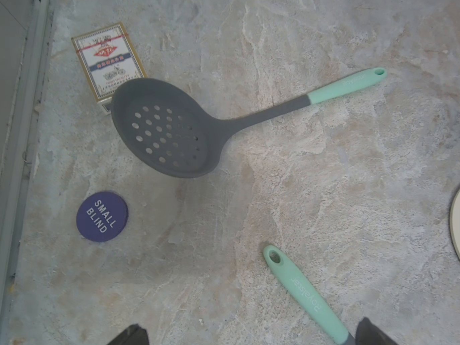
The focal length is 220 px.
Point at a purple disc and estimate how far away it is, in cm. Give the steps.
Pixel: (102, 214)
Edges: (79, 207), (125, 225)
Apparent span = √((125 − 79)² + (225 − 207)²) = 49 px
Actual span ≈ 4.9 cm
Depth = focal length × actual span ÷ apparent span = 220 × 4.9 ÷ 49 = 22.0 cm
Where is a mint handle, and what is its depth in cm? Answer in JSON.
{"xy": [366, 78], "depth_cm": 27.4}
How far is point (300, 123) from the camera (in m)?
0.263
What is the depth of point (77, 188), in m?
0.228
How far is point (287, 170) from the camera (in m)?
0.247
